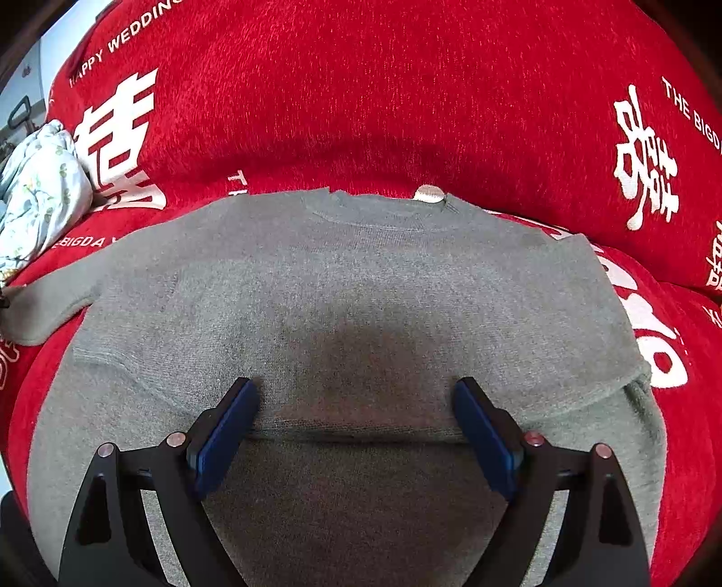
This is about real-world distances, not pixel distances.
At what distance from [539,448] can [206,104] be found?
422mm

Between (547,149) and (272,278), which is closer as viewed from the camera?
(272,278)

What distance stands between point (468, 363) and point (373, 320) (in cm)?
5.4

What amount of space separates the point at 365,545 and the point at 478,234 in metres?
0.236

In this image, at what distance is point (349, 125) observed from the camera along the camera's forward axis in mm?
237

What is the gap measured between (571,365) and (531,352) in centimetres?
2.6

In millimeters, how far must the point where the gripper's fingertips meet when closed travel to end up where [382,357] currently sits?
18

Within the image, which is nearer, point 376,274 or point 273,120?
point 376,274

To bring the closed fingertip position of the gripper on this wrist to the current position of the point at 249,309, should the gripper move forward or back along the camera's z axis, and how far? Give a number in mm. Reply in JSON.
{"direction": "forward", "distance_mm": 24}

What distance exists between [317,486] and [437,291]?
0.126m

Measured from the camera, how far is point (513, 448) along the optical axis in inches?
2.51

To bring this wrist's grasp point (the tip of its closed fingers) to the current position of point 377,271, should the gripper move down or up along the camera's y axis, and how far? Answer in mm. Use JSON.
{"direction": "up", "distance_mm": 61}

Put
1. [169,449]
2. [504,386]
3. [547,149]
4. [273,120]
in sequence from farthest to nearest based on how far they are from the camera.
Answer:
[273,120] → [547,149] → [504,386] → [169,449]

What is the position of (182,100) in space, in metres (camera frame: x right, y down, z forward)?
(-0.244, -0.294, 0.252)

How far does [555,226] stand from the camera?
11.22 inches

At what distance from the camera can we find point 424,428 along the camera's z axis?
10.4 cm

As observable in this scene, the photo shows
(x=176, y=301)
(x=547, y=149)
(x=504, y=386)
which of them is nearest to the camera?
(x=504, y=386)

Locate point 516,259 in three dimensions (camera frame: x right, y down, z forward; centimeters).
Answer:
(12.7, -3.8, 18.8)

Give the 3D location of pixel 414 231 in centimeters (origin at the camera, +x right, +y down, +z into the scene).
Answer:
(5.0, -6.3, 21.9)

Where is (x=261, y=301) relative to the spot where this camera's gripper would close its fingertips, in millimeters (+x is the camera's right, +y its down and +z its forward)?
(-56, -41, 30)

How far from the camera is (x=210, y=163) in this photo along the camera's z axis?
11.78 inches

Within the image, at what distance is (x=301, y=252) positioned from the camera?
0.197 metres

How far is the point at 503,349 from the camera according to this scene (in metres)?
0.131

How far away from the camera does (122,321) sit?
13.9cm

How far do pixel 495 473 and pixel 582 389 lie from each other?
8.2 centimetres

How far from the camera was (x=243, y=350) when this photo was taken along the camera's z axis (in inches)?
5.10

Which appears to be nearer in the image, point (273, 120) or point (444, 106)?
point (444, 106)
